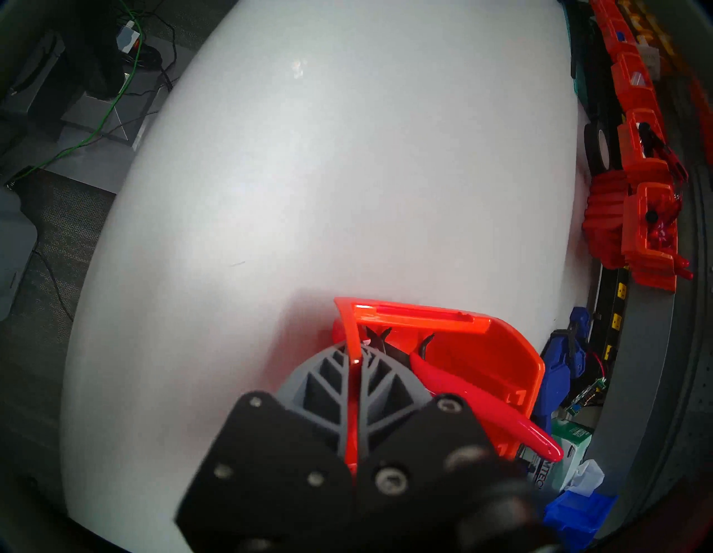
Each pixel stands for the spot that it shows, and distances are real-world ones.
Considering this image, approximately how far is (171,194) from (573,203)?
0.519 m

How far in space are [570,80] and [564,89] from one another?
6.1 cm

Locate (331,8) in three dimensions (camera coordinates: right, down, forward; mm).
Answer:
(-15, -191, 163)

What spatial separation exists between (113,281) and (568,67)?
0.719 meters

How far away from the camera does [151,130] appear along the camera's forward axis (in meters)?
0.124

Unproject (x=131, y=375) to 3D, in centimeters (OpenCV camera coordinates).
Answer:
(-11.4, 5.2, 12.3)

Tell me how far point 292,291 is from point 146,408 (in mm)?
103

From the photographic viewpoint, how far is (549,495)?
301 mm

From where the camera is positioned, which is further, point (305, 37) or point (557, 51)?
point (557, 51)

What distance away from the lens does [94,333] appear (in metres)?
0.114

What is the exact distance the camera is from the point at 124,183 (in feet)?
0.398

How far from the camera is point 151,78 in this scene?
26.61 inches

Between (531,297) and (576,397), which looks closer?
(531,297)

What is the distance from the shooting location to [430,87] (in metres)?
0.213

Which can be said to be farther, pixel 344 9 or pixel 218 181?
pixel 344 9

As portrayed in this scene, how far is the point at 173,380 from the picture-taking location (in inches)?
5.28

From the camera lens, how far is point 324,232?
0.569 feet

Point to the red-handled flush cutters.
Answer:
(481,402)
